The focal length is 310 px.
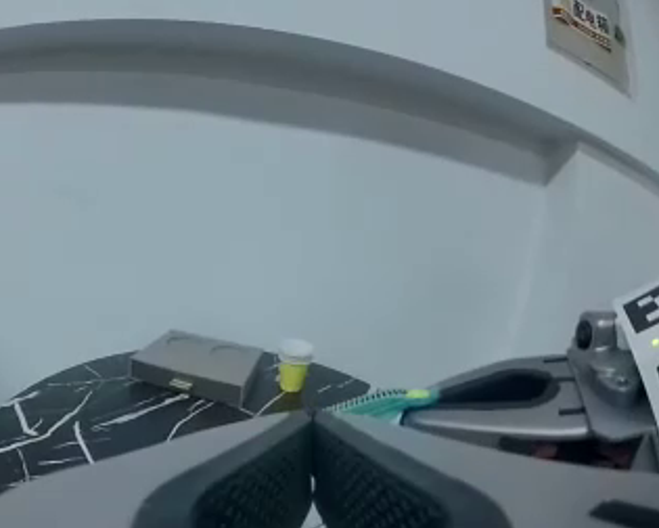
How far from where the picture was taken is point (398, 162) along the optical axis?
80.9cm

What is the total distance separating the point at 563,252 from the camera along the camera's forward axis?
84.6cm

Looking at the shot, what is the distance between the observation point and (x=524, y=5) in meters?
0.649

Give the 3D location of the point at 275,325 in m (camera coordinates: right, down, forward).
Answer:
(-0.141, 0.162, 0.807)

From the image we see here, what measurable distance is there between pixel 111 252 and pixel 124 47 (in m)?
0.543

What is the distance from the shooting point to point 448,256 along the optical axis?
34.37 inches

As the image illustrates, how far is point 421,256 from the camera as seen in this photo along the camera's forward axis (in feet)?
2.811

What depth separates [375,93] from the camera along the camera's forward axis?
0.771 m

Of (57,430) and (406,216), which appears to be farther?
(406,216)

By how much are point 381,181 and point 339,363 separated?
0.505 metres

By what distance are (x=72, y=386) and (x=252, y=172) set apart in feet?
2.001

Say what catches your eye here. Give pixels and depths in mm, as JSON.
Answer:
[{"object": "pouch", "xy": [371, 405], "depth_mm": 179}]

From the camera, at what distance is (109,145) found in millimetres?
666

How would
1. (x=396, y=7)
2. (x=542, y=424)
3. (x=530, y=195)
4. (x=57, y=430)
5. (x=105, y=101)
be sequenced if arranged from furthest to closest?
1. (x=530, y=195)
2. (x=105, y=101)
3. (x=396, y=7)
4. (x=57, y=430)
5. (x=542, y=424)

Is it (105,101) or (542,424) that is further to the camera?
(105,101)

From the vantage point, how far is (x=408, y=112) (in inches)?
31.31

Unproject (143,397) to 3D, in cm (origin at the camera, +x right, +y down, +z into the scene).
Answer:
(-34.0, 24.9, 50.1)

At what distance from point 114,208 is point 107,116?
0.803 ft
